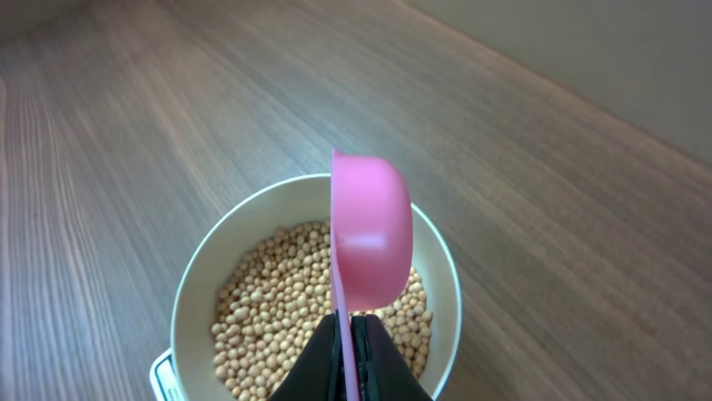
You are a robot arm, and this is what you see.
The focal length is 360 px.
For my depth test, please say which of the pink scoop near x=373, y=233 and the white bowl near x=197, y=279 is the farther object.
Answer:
white bowl
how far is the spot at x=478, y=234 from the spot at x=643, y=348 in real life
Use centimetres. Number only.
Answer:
13.6
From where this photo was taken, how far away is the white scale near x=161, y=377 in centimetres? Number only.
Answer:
27.9
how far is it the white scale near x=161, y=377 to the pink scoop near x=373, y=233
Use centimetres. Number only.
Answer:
25.6
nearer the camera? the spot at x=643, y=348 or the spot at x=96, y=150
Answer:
spot at x=643, y=348
